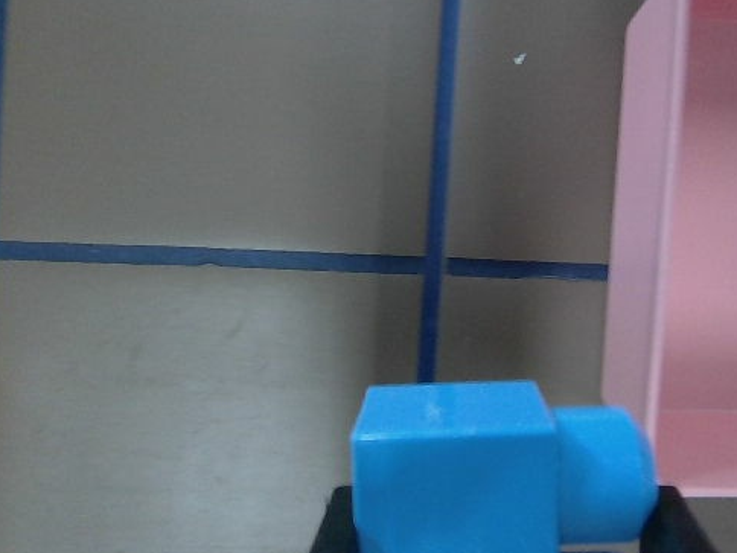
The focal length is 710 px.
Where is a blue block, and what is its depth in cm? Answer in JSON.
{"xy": [456, 460], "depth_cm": 12.3}
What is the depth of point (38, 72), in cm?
37.5
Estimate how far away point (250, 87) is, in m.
0.38
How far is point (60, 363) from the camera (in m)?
0.38
